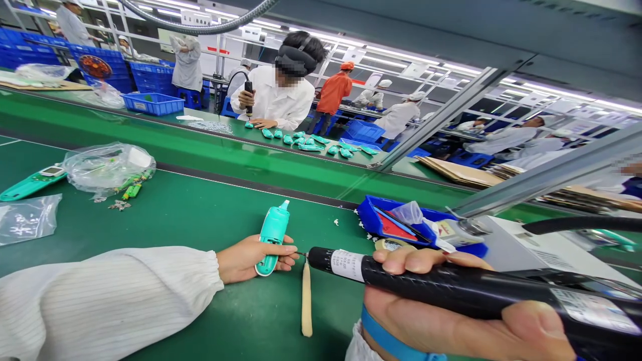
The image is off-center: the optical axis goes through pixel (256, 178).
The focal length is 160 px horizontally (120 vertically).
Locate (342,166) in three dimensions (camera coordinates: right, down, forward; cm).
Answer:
(41.4, -7.8, 76.3)

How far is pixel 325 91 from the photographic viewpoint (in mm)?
2749

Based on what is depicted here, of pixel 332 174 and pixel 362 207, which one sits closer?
pixel 362 207

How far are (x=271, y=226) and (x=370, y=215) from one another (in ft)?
0.805

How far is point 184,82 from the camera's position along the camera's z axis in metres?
2.426

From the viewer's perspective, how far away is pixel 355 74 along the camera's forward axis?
2595mm

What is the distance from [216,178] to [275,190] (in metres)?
0.162

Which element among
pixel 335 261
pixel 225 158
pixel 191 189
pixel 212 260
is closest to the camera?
pixel 335 261

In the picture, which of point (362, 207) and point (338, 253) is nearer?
point (338, 253)

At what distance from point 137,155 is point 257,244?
328mm

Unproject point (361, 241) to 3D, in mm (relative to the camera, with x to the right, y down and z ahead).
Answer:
(219, 176, 331)

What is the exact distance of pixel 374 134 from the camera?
8.958ft

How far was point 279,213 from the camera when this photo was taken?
0.920ft

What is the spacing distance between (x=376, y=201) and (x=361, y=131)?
2960 mm

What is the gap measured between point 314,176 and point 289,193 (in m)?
0.526

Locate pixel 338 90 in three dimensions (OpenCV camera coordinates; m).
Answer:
(1.361, -1.936, 2.622)

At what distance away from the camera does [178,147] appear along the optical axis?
0.774m

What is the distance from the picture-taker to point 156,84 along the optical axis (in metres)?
2.285

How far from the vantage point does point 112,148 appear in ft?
1.195

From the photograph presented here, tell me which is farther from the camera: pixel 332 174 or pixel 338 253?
pixel 332 174

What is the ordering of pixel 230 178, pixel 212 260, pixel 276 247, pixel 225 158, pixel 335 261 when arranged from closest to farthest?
1. pixel 335 261
2. pixel 212 260
3. pixel 276 247
4. pixel 230 178
5. pixel 225 158

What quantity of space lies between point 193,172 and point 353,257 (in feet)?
1.282

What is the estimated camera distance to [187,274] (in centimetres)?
17.6
